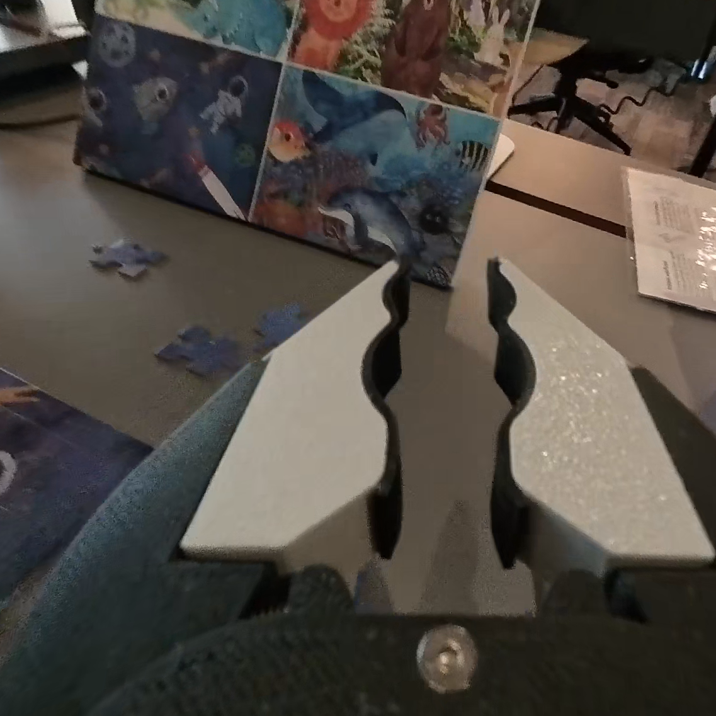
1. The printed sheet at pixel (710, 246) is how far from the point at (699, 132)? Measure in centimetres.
About 276.0 cm, straight-line.
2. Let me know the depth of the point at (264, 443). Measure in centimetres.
8.3 cm, roughly.
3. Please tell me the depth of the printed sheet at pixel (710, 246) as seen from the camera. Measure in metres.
Depth: 0.371 m.
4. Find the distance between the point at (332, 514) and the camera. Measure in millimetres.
I'd estimate 71 mm.
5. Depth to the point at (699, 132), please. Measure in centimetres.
235.0 cm.
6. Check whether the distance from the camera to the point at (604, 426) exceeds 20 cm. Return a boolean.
false
